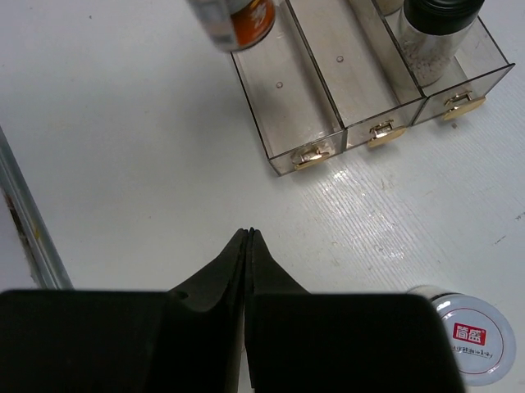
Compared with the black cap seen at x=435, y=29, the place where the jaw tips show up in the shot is lower.
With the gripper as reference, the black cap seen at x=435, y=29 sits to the right.
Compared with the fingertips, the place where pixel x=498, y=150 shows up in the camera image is higher.
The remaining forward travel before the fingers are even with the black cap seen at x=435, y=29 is 20.9 centimetres.
